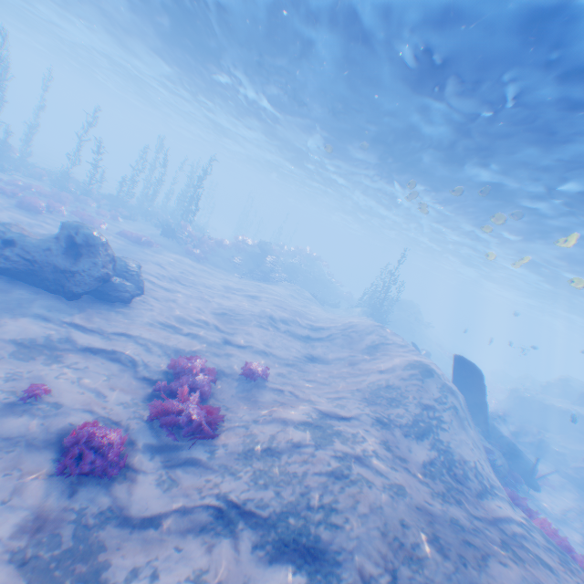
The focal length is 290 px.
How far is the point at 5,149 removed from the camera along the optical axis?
23516 millimetres

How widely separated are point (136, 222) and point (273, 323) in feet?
61.7

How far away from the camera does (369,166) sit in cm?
2275

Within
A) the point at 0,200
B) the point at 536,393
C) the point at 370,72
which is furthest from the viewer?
the point at 536,393

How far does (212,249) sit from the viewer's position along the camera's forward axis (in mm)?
26047

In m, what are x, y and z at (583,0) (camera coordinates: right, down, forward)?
(6.29, -6.29, 6.30)

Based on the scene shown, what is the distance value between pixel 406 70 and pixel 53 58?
205 ft

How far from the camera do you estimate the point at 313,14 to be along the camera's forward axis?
10469mm

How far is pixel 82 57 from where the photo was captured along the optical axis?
35.6m

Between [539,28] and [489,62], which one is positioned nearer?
[539,28]

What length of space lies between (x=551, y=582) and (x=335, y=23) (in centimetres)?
1609

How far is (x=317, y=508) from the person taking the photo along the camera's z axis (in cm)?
558

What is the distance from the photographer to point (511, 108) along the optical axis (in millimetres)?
10141

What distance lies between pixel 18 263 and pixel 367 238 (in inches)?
2802

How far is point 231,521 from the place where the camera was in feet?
17.0

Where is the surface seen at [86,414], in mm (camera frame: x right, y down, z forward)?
(-4501, 2684, 6387)

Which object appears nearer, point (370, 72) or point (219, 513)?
point (219, 513)

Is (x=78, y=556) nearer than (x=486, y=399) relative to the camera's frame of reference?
Yes

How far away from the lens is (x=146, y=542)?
4.62m

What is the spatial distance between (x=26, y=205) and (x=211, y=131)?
30.1m

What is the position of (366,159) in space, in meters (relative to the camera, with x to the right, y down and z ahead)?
(5.49, -9.80, 21.55)

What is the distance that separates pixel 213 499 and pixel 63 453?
291cm

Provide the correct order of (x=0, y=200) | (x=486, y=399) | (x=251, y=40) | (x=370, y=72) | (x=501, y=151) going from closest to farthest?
1. (x=370, y=72)
2. (x=501, y=151)
3. (x=251, y=40)
4. (x=0, y=200)
5. (x=486, y=399)
